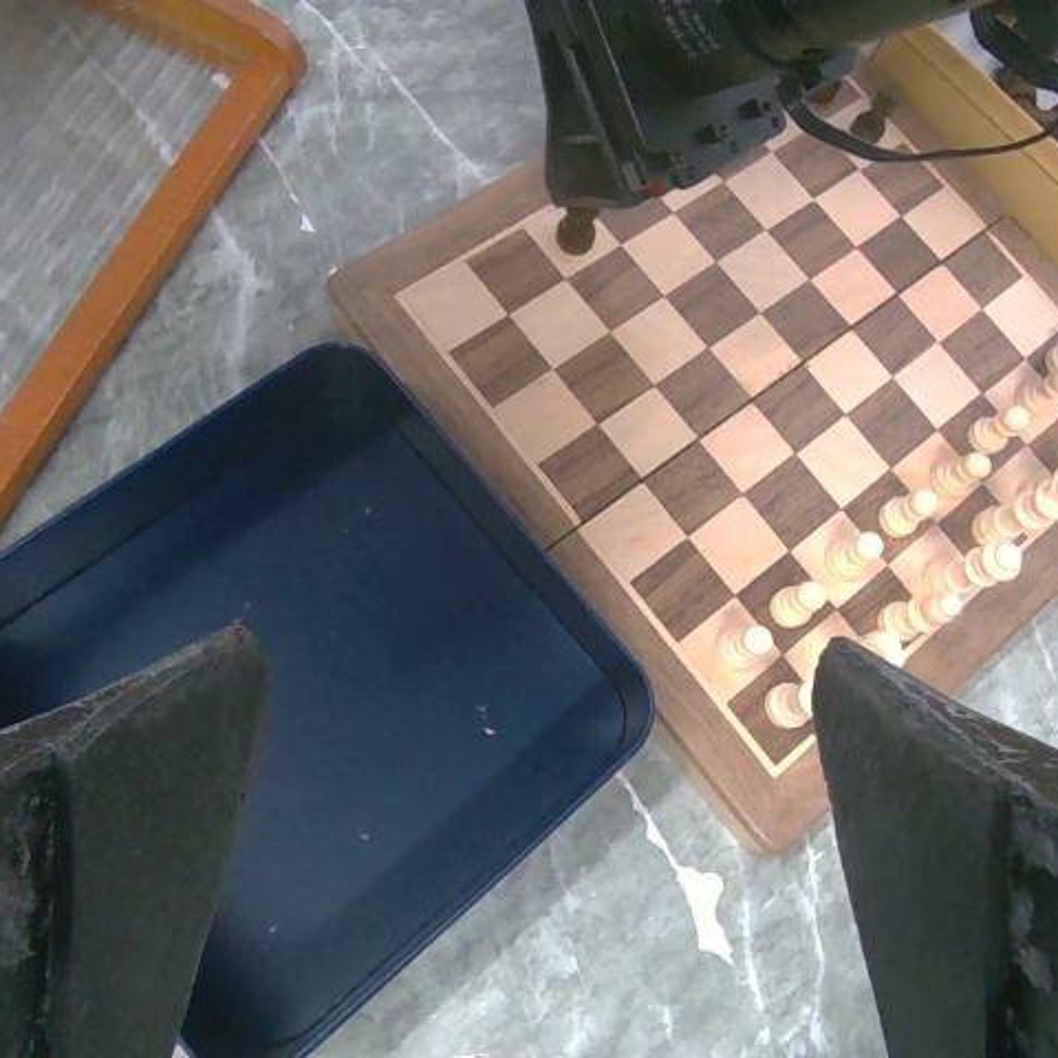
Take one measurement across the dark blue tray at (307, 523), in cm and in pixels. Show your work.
True size ~ 19.8 cm
Edges: (122, 476), (457, 913)
Apparent size = sqrt((457 - 122)**2 + (913 - 476)**2) = 551 px
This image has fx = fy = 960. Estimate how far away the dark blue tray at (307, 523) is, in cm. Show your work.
Distance from the camera = focal length * true size / apparent size = 960 * 19.8 / 551 = 34.5 cm
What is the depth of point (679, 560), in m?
0.38
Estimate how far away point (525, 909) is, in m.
0.36
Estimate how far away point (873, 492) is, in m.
0.40
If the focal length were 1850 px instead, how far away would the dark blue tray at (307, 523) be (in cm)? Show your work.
Distance from the camera = focal length * true size / apparent size = 1850 * 19.8 / 551 = 66.5 cm
